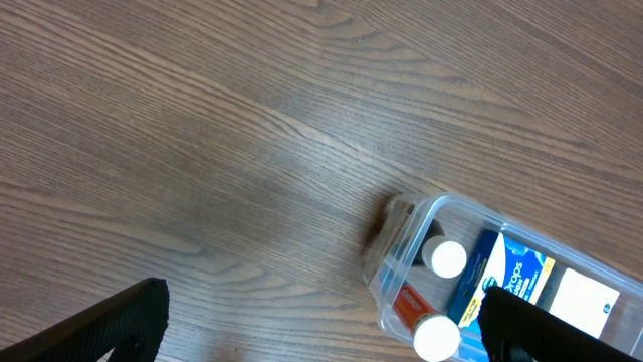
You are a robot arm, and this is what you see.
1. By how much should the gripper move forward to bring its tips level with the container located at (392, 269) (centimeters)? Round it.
Approximately 16 cm.
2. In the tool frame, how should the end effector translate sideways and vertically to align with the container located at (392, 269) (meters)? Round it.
It's 0.06 m right and 0.13 m down in the gripper's frame.
